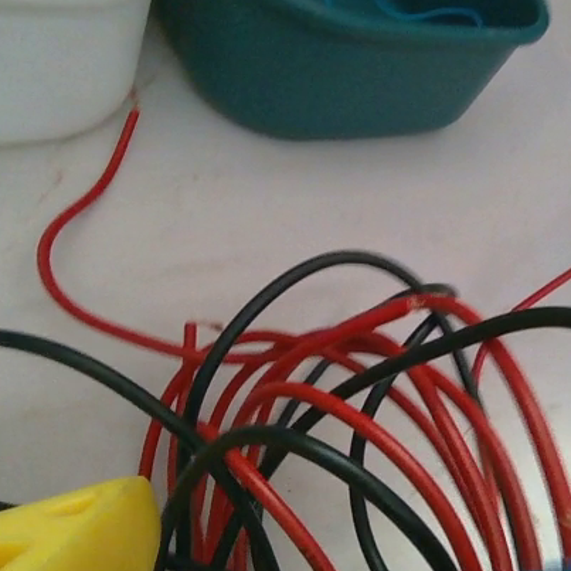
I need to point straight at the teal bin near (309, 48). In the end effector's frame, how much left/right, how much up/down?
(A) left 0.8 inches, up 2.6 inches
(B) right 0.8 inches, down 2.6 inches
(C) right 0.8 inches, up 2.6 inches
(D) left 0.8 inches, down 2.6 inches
A

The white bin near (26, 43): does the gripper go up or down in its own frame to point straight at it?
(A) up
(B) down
A

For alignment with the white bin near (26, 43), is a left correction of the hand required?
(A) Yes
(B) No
A

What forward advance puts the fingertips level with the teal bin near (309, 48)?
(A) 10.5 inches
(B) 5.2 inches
B

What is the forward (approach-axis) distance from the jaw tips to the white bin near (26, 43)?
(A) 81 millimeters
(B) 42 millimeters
A

